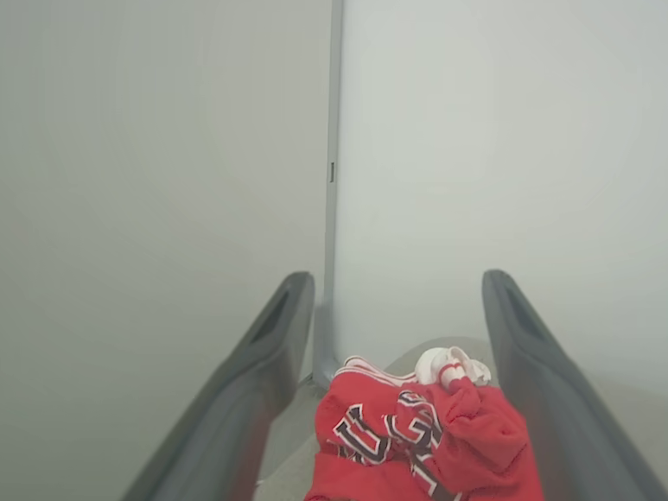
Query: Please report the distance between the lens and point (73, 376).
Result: 20.9 in
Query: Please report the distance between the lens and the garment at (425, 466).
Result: 11.3 in
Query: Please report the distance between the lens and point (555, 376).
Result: 2.6 in
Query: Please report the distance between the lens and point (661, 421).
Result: 13.8 in
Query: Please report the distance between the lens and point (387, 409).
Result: 12.7 in
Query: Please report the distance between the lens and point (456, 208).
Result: 26.6 in
